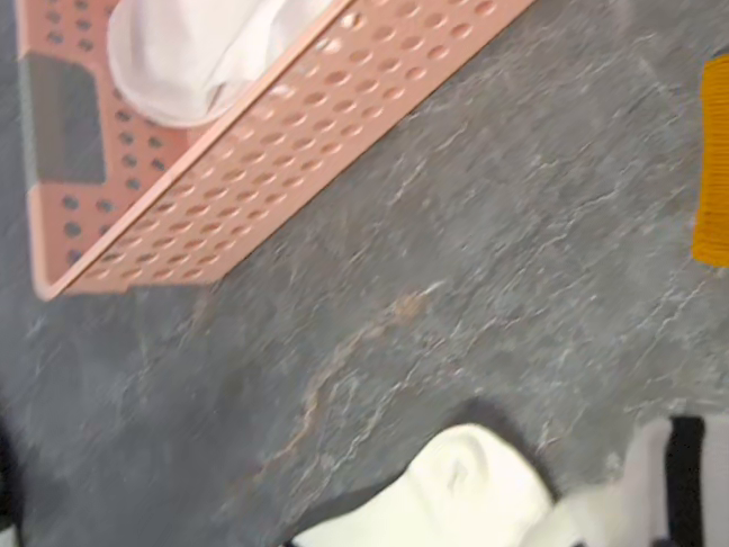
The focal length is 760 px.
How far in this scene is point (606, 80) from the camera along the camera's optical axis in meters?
0.290

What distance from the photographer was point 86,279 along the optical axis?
42.8 centimetres

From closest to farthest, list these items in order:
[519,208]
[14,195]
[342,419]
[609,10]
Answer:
[609,10] → [519,208] → [342,419] → [14,195]

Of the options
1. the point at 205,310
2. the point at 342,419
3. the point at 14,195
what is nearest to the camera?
the point at 342,419

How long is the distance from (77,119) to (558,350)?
0.311m

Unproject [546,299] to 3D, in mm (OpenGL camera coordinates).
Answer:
(74, -10, -308)

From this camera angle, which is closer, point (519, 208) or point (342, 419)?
point (519, 208)

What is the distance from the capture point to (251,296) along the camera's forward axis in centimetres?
45.7

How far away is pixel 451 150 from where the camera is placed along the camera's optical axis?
0.353 metres

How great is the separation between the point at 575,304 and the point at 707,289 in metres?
0.058

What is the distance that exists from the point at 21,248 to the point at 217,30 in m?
0.272

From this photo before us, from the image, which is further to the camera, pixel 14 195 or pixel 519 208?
pixel 14 195

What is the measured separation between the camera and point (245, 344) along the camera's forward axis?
1.500ft

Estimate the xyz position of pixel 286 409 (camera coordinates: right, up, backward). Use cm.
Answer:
(-3.3, -6.1, -42.7)

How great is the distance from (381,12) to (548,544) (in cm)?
23.5

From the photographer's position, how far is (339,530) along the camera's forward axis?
38.0cm

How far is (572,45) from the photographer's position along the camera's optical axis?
0.999 ft

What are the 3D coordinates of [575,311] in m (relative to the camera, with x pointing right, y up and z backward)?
(0.084, -0.015, -0.296)

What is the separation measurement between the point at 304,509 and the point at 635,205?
0.222m

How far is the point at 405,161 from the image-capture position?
0.376 metres

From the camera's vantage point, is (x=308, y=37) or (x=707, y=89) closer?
(x=707, y=89)

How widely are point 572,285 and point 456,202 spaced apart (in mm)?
74

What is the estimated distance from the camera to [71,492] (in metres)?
0.578
